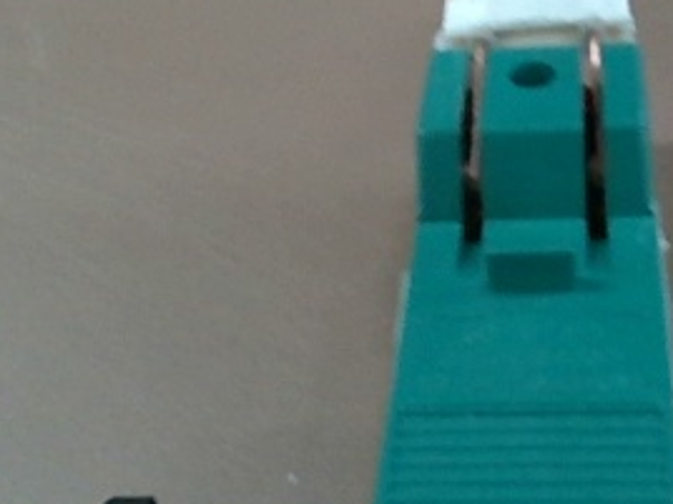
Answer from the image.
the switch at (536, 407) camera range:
144 millimetres.
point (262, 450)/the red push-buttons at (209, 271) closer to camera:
No red push-buttons visible.
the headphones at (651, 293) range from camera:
Not found.
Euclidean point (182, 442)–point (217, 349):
23 millimetres.
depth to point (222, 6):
318 millimetres.
